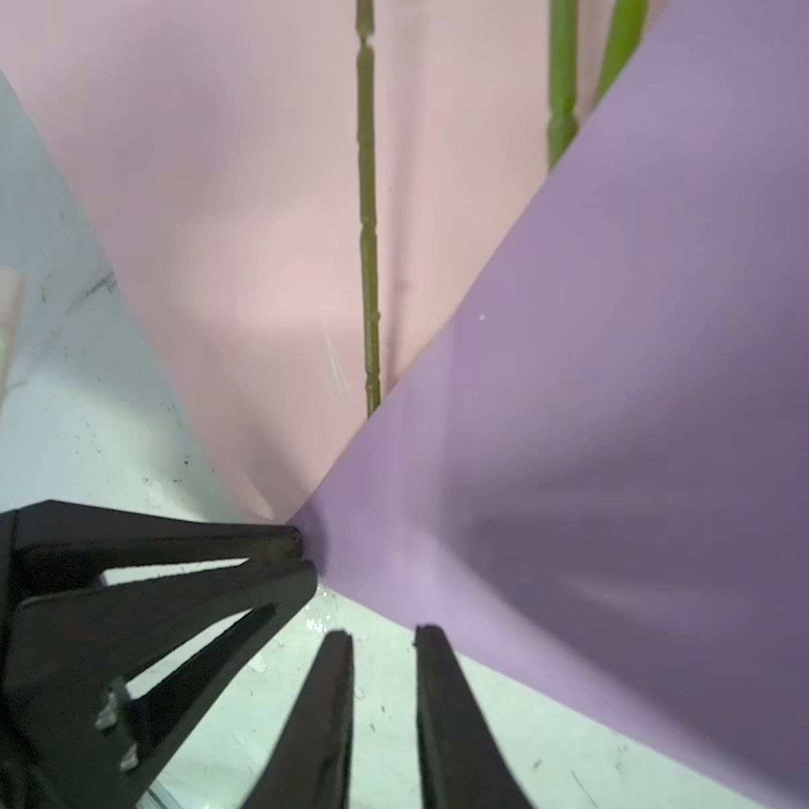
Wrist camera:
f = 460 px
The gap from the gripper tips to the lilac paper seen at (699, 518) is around 0.07 meters.
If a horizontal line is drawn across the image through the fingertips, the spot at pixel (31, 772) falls below it.
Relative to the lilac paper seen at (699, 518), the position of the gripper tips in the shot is lower.
